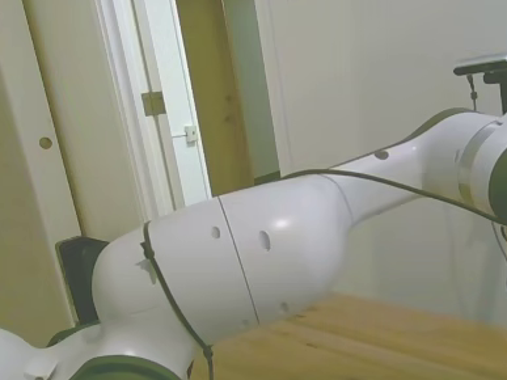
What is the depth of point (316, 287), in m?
0.39
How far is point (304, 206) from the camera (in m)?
0.38
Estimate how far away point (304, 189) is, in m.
0.40
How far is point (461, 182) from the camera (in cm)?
46.3
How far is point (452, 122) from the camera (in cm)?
51.1
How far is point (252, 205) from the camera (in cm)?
37.6
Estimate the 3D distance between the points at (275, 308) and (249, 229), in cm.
6.3
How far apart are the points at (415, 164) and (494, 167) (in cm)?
11.1
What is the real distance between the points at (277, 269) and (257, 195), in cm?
5.9
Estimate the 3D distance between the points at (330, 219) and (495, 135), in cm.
16.3
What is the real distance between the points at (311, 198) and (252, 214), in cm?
5.0
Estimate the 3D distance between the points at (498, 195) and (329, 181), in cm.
14.4
